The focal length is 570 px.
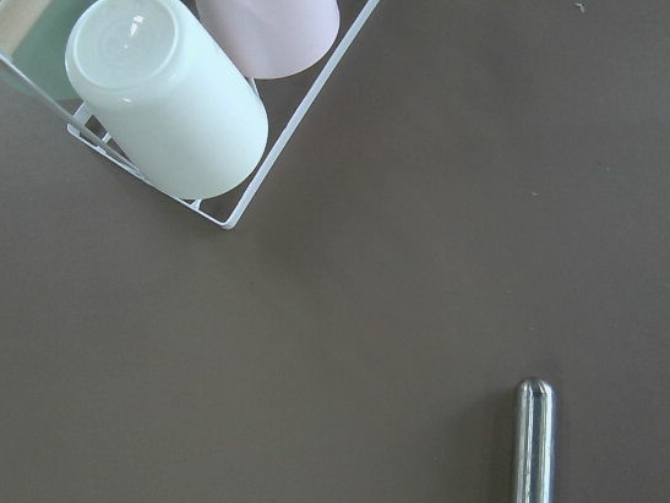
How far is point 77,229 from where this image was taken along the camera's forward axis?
39.0 centimetres

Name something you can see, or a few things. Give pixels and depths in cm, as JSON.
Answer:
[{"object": "metal muddler", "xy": [533, 465], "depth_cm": 32.8}, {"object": "cup rack", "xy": [229, 223], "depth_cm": 37.9}]

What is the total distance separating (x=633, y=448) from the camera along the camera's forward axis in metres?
0.343

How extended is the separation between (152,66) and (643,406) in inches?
13.18

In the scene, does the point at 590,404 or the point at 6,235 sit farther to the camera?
the point at 6,235

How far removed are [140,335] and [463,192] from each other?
0.233 meters

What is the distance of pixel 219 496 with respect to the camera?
1.160ft

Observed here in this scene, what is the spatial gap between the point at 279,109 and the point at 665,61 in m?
0.265

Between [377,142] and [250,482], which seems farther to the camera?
[377,142]

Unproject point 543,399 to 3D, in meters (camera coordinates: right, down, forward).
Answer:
(0.124, 0.088, 0.335)

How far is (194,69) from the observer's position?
235mm

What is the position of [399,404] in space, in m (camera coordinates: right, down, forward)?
(0.041, 0.097, 0.357)

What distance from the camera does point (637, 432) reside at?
345 millimetres

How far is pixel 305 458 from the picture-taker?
0.354m

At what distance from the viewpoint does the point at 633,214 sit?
1.210 feet

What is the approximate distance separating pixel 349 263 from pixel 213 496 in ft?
0.557

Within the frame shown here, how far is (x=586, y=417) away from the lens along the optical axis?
13.70 inches
